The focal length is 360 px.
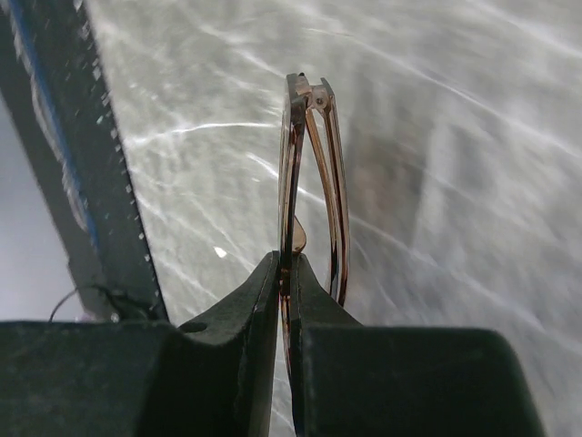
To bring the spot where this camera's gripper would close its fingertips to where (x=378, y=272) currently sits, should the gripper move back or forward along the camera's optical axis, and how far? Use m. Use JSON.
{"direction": "forward", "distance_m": 0.050}

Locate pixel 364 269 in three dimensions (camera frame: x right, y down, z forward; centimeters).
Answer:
(3.8, 3.0, 20.3)

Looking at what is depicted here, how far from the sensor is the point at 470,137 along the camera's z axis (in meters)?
0.148

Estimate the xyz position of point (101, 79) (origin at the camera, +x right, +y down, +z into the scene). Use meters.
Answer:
(-0.125, -0.087, 0.226)

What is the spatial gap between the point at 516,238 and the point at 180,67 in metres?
0.190

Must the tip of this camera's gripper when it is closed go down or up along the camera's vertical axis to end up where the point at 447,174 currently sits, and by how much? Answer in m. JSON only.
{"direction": "up", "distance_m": 0.037}

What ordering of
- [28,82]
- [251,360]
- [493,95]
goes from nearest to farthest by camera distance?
[251,360] → [493,95] → [28,82]

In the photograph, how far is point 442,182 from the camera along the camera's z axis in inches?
6.36

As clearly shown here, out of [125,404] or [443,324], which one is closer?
[125,404]

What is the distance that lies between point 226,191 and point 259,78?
7.3cm

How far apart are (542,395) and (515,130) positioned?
5.68 inches

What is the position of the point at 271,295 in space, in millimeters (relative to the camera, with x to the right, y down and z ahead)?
(-7, 22, 99)

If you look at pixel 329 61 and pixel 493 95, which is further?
pixel 329 61

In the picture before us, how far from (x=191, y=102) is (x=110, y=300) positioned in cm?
23.6

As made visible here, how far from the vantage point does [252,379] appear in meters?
0.063

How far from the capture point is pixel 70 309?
16.03 inches

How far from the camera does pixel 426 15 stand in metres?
0.136

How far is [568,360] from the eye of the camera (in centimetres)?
17.3

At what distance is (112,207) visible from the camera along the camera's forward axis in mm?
282

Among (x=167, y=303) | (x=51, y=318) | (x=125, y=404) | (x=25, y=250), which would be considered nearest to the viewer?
(x=125, y=404)

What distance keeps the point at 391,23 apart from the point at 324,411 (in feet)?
0.495

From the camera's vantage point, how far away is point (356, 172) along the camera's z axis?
0.178m

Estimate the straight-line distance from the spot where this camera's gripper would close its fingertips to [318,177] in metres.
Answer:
0.058

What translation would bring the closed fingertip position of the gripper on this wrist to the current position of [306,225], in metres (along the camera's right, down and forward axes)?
(0.010, -0.013, 0.058)

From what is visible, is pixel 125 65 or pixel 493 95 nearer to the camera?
pixel 493 95

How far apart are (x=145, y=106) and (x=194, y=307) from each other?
0.163m

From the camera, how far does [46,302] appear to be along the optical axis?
17.06 inches
